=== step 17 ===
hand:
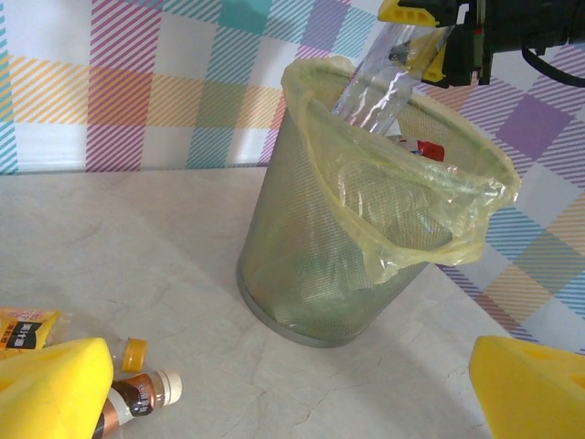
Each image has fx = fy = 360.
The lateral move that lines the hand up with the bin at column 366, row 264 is 0.07 meters right.
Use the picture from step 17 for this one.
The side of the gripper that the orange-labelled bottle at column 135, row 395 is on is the left.
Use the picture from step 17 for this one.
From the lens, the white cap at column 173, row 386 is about 0.33 meters away.
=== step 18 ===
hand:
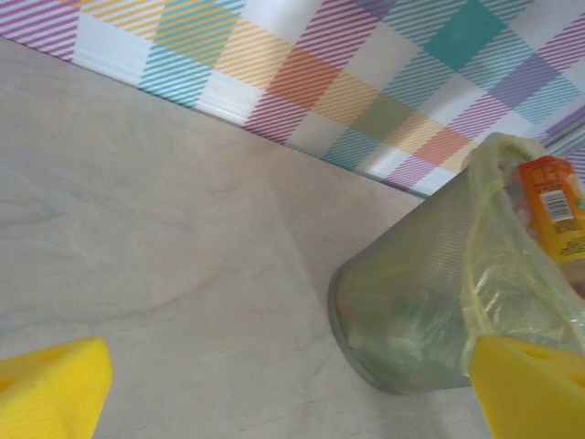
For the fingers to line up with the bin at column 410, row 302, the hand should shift 0.14 meters right.
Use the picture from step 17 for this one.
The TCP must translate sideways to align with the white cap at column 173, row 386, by 0.11 meters left.
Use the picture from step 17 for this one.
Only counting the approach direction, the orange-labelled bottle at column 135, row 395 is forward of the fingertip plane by 0.14 meters.
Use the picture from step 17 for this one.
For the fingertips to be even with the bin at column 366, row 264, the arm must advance 0.21 meters.
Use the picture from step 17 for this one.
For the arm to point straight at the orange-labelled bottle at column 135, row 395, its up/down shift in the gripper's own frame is 0.20 meters down.
